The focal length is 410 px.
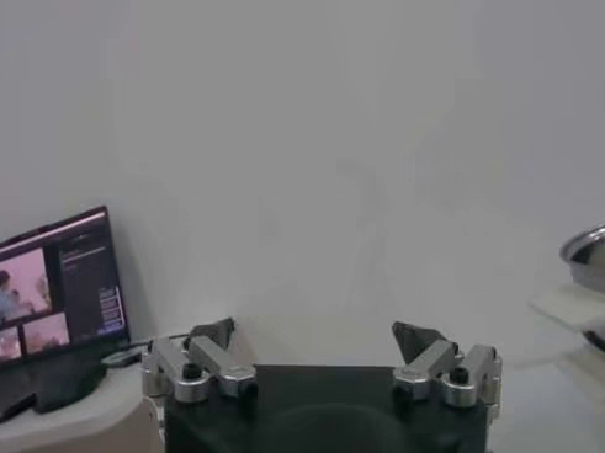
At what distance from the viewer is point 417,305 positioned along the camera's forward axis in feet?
2.17

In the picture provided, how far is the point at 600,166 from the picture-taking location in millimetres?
591

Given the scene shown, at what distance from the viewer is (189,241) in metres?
0.74

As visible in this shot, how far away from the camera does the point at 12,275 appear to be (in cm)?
78.2

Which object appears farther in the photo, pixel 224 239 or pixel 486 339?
pixel 224 239

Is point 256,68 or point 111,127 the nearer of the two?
point 256,68

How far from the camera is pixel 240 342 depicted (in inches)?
28.69

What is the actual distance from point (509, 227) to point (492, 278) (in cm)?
8.4

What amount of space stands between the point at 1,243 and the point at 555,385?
1.00 metres

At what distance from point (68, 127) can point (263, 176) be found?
0.41 meters

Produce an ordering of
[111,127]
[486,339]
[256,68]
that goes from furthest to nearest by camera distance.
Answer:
[111,127] → [256,68] → [486,339]

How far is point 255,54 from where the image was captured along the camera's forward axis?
0.70m

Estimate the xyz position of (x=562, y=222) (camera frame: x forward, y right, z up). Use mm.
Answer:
(607, 390, 6)

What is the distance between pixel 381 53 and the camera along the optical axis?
654 millimetres

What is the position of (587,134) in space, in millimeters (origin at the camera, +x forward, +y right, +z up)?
(593, 418, 134)

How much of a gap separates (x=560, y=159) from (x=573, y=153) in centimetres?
2.0

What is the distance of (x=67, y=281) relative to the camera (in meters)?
0.75
